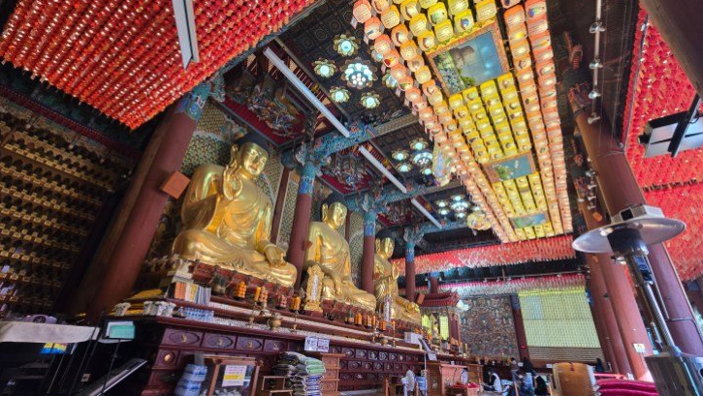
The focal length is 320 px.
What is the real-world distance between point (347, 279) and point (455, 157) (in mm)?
5374

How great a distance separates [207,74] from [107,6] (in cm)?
134

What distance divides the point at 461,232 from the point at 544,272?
440 centimetres

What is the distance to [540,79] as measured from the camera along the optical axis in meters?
4.97

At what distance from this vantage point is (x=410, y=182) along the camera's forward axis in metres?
11.9

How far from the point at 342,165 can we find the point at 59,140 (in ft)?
22.5

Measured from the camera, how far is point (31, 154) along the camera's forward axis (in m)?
5.94

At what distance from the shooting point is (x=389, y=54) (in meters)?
4.79

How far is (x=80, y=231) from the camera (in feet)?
21.0

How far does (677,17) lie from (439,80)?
176 inches

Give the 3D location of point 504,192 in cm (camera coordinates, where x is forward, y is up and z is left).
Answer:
(788, 14, -381)

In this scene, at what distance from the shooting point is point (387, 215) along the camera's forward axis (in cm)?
1421

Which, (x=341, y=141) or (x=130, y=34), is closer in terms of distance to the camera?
(x=130, y=34)

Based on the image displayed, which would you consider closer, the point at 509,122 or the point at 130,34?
the point at 130,34

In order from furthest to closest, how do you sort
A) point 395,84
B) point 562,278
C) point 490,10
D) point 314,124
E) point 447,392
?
point 562,278
point 314,124
point 395,84
point 447,392
point 490,10

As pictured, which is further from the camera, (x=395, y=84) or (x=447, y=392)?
(x=395, y=84)

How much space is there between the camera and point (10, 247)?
18.4 feet

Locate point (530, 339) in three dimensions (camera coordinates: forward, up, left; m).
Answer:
(16.07, -7.16, -9.10)

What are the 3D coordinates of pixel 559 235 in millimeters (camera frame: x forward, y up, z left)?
(11607, -1387, -7629)

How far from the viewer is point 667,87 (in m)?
3.77

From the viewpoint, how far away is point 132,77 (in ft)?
16.5

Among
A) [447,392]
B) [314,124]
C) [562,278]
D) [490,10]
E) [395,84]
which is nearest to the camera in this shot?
[490,10]

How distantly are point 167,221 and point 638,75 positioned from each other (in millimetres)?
8389
